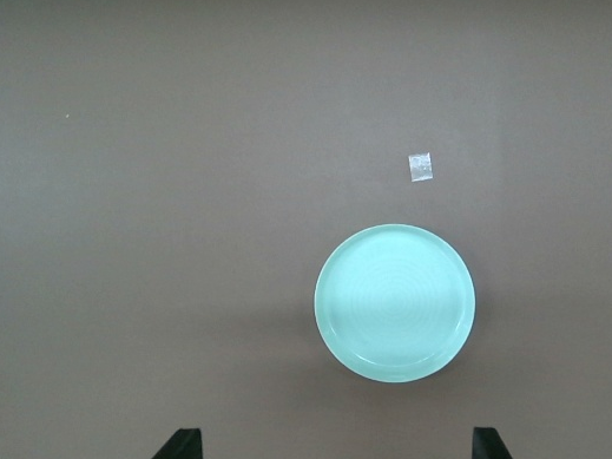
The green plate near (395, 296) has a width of 0.183 metres.
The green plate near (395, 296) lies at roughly 0.534 metres from the camera.
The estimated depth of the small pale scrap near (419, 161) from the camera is 0.519 metres.
